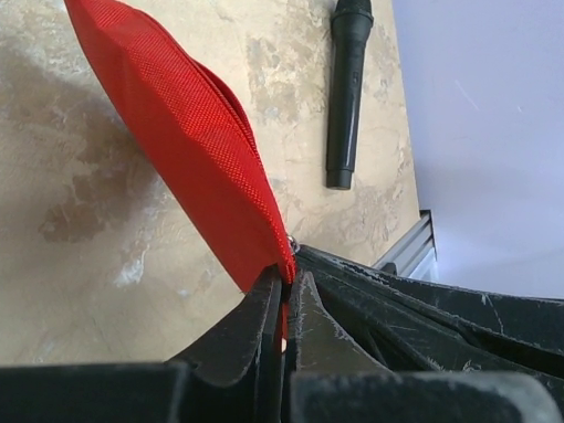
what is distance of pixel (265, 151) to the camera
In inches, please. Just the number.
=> 16.1
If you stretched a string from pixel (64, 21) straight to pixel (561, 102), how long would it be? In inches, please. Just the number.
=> 25.0
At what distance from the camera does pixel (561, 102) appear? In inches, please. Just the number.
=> 23.5
